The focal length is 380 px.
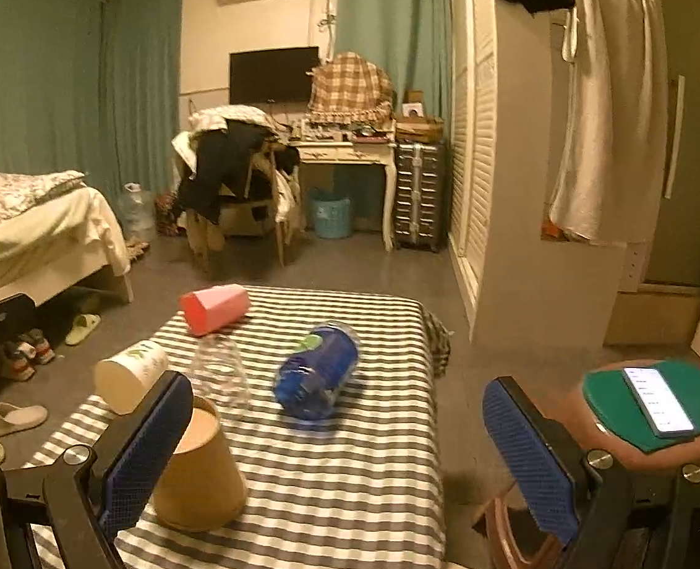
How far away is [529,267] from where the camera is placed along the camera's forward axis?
51.08 inches

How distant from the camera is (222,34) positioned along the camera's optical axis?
99.31 inches

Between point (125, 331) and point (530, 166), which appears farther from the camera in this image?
point (125, 331)

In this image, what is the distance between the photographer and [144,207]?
102.23 inches

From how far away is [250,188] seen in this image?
194.6cm

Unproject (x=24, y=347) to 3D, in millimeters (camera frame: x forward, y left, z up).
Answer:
(1059, 1251, -259)

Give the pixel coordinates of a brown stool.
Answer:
(670, 454)

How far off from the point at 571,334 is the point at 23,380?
7.212ft

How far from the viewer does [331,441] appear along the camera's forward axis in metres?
0.350

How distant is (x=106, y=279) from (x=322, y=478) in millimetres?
1851

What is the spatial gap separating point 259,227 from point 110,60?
2.491 metres

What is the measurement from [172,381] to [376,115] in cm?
263.9

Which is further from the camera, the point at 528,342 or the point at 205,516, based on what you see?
the point at 528,342

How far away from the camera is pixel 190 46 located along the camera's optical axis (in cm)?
260.7

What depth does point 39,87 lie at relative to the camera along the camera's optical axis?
6.785ft

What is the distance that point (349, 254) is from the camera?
244.4 centimetres

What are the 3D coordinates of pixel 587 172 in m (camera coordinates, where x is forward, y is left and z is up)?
(1.076, -0.813, 0.372)

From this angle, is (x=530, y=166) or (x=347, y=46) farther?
(x=347, y=46)
